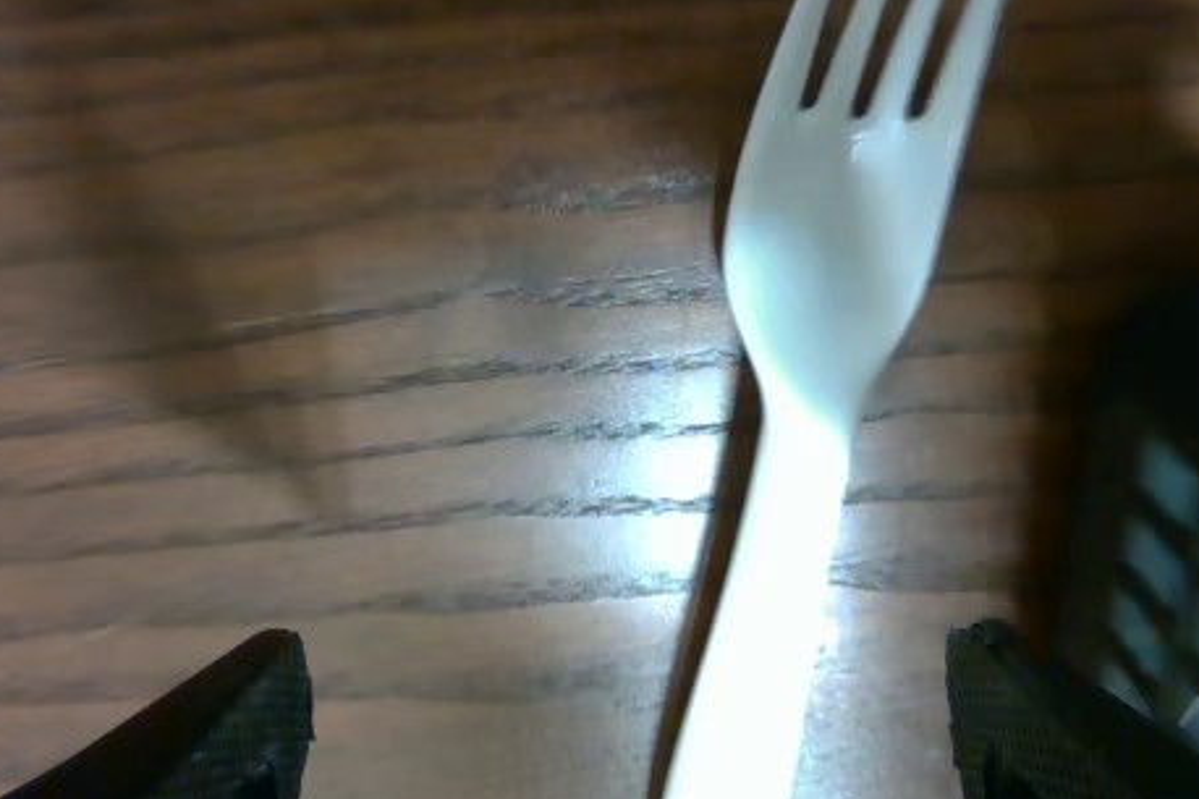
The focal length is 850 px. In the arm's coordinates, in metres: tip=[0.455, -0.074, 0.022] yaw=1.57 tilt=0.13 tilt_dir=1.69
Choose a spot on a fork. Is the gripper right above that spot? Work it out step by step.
Fork: at (846, 176)
Spot straight below the gripper: (627, 510)
Gap right in the image ≈ 0.027 m
Gap up in the image ≈ 0.047 m
Image right, in the arm's axes = (cos(yaw), sin(yaw)) = (cos(1.57), sin(1.57)) = (0.001, 1.000)
Image up, in the arm's axes = (-sin(yaw), cos(yaw)) = (-1.000, 0.001)
Move = gap right × image right + gap up × image up = 0.027 × (0.001, 1.000) + 0.047 × (-1.000, 0.001) = (-0.047, 0.027) m
New position = tip + move = (0.455, -0.074) + (-0.047, 0.027) = (0.408, -0.047) m
Length of the move = √((-0.047)² + 0.027²) = 0.054 m
Lined up (within 0.02 m)? 0.054 ≥ 0.02, so no
